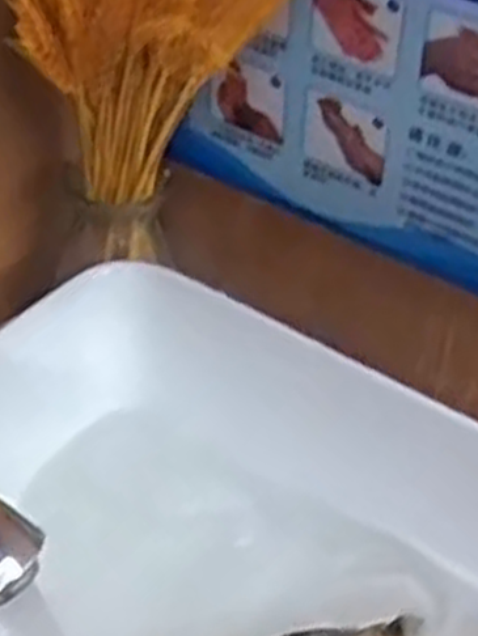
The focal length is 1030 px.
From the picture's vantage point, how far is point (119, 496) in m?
0.54

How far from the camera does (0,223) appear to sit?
64.7cm

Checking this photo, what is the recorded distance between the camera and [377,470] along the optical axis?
0.52 meters

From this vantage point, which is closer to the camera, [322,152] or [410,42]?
[410,42]

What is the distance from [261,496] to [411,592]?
3.65 inches

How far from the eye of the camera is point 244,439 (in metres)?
0.55

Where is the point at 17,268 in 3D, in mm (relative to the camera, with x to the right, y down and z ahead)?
(-140, -31, 668)

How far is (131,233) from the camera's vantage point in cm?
59.9

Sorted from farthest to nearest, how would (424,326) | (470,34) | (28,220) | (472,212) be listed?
(28,220) > (424,326) > (472,212) > (470,34)

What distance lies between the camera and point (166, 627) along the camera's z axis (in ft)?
1.72

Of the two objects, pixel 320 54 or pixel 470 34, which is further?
pixel 320 54

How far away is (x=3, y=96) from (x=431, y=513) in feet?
1.10

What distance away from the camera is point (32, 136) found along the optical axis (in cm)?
63.4

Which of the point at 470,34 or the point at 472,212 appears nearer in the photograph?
the point at 470,34

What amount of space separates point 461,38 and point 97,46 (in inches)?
6.73

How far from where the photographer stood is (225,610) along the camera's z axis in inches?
20.65

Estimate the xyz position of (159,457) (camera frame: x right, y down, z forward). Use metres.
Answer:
(-0.042, 0.074, 0.549)

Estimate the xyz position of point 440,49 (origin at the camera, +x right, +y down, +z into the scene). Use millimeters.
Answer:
(98, -130, 496)

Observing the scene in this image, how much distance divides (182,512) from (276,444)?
0.200 feet

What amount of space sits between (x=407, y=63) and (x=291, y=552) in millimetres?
256

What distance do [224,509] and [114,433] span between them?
7.1 cm

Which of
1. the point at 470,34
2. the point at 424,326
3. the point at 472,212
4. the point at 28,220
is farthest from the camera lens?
the point at 28,220

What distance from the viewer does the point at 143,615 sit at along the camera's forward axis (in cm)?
52.5
